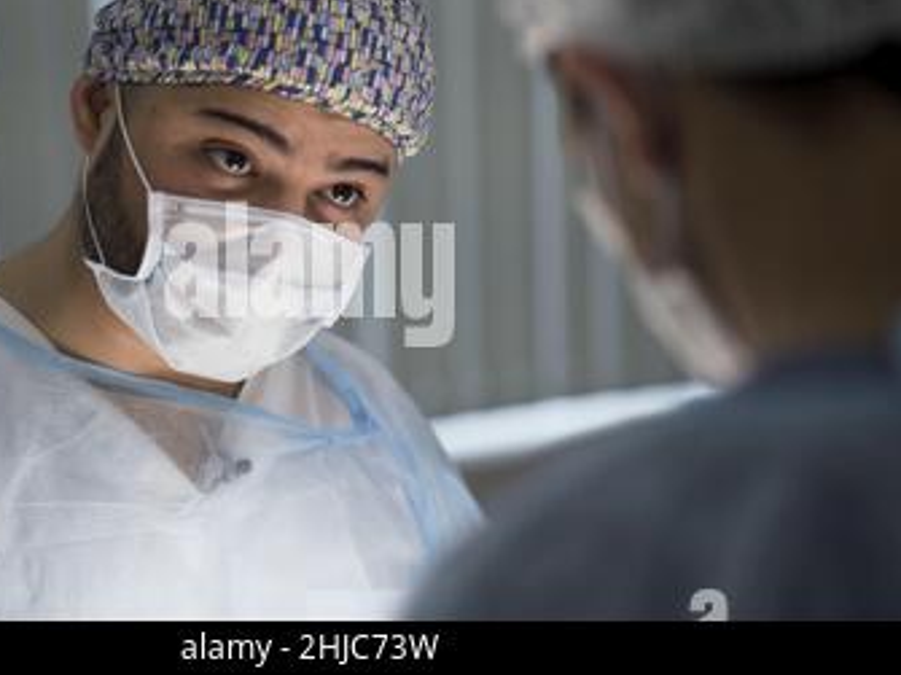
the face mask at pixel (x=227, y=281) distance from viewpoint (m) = 1.072
